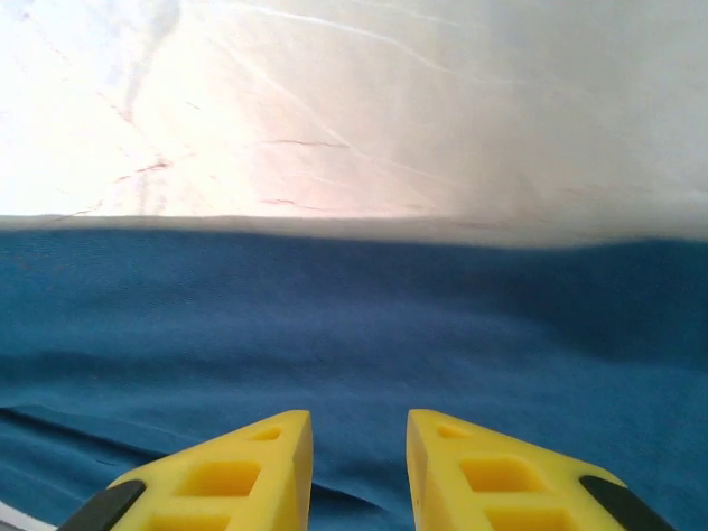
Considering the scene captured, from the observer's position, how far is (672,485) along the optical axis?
0.368ft

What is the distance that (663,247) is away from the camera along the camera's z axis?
9.4 centimetres

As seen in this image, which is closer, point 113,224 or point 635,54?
point 635,54

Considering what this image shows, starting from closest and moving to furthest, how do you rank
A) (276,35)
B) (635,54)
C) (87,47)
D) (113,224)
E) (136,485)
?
(136,485)
(635,54)
(276,35)
(87,47)
(113,224)

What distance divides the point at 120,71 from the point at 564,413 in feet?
0.509

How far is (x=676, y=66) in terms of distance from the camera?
3.22 inches

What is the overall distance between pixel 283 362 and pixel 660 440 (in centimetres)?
10.5

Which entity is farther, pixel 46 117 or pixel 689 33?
pixel 46 117

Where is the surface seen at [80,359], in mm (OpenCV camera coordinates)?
(-113, 39, 179)

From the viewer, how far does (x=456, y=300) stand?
11.5 centimetres

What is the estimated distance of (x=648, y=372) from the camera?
0.102m

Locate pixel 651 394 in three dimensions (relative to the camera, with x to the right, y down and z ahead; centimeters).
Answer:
(7.1, 3.1, 10.4)

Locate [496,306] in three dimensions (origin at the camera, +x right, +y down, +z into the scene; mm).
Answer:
(36, 10, 109)

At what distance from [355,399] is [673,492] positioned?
0.087m

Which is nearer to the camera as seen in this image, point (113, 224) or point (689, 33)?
point (689, 33)

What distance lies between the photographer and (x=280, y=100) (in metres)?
0.113

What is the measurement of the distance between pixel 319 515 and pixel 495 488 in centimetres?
12.4

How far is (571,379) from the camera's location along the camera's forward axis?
109 mm

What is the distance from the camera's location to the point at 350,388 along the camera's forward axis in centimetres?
13.7

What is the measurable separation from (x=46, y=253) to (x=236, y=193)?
0.095 metres

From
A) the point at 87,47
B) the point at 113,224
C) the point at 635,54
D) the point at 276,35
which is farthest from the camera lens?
the point at 113,224

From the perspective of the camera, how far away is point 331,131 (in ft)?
0.365
